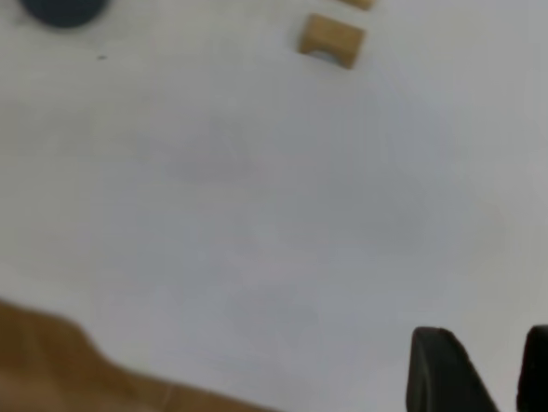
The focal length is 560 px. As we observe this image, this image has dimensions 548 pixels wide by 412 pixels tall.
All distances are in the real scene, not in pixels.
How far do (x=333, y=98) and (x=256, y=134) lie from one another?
0.09 m

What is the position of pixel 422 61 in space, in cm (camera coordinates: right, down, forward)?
(15.7, -15.3, 60.7)

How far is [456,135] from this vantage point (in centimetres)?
58.0

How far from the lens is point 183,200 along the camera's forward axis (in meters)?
0.52

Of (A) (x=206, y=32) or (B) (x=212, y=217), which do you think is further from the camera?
(A) (x=206, y=32)

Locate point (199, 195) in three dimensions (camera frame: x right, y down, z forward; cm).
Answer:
(-6.9, -1.0, 52.1)

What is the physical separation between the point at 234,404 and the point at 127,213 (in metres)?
0.19

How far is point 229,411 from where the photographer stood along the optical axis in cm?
45.6

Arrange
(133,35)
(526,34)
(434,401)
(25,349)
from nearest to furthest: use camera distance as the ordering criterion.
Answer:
(434,401) < (25,349) < (133,35) < (526,34)

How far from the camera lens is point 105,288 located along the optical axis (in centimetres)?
47.9

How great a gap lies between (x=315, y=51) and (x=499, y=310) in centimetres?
31.0

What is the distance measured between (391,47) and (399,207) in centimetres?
18.2

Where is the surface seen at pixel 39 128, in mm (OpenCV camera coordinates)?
(-217, -72, 525)

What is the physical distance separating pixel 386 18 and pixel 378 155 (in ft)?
0.54

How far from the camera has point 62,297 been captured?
18.58 inches

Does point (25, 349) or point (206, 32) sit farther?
point (206, 32)

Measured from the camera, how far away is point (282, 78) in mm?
578

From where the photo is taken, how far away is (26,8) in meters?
0.54

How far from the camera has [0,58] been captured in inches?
21.47

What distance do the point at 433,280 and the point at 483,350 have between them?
7.3 cm

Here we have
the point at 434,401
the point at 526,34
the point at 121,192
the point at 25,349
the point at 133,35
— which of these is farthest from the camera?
the point at 526,34

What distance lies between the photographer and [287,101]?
569 millimetres

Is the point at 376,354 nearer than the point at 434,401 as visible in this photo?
No
